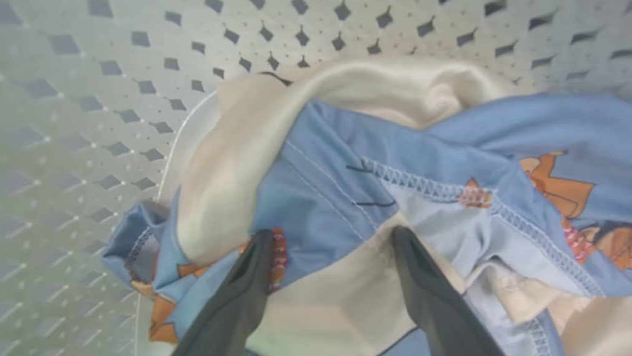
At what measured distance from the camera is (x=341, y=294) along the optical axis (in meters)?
0.099

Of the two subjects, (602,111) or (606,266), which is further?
(606,266)

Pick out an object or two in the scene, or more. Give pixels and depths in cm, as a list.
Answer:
- clothes [492, 151]: 9.4 cm

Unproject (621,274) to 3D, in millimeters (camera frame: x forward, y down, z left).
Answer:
(110, 38, -119)

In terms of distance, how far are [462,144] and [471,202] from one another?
18 mm

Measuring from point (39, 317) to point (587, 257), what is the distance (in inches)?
7.40

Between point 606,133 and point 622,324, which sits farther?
point 622,324

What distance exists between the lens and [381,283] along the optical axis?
100mm

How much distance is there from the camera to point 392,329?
101mm

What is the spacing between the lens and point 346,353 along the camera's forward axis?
4.04 inches

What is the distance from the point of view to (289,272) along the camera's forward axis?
9.9 cm

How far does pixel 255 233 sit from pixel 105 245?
0.191ft

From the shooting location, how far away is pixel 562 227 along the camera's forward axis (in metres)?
0.104

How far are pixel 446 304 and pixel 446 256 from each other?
0.093ft

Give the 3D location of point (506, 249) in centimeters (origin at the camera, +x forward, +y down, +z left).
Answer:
(9.7, 2.3, -6.2)

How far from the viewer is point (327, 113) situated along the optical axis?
93 mm

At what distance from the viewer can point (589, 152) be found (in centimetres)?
9.5
